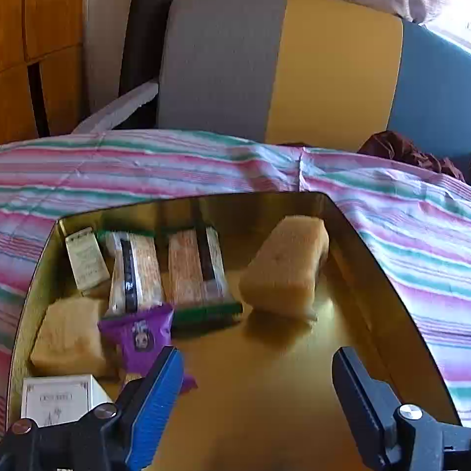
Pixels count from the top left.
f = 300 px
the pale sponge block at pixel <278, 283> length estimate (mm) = 81
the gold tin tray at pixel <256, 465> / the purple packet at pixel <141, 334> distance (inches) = 4.7
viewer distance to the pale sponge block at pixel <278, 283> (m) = 0.209
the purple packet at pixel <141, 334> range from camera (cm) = 19.2
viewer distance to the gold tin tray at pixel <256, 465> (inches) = 6.9
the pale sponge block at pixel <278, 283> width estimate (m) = 0.048
